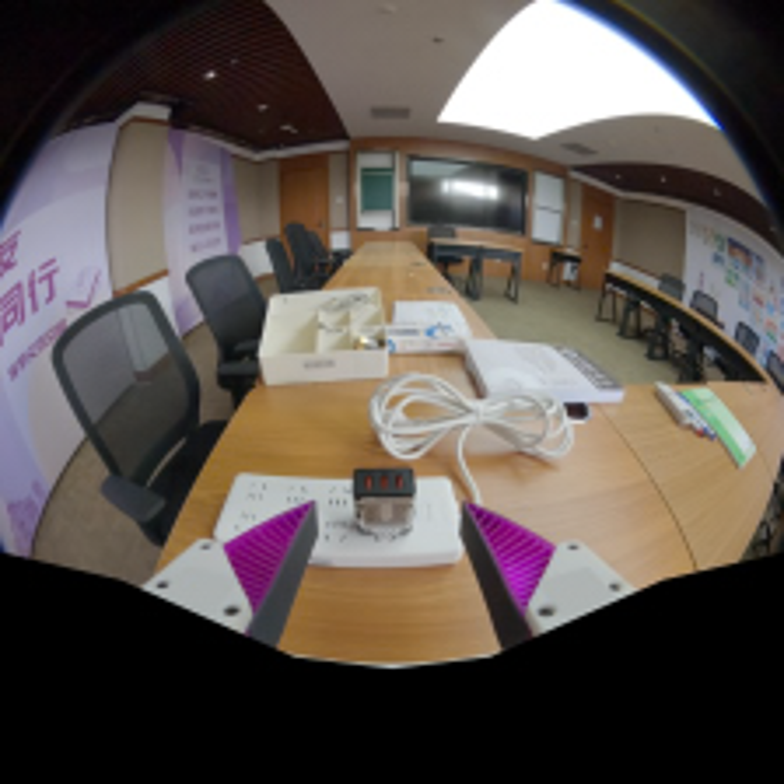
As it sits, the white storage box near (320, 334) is ten centimetres tall.
